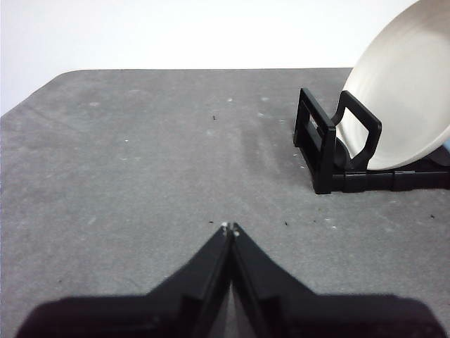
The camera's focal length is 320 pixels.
* **the plate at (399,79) fingertip range:** 35.4cm.
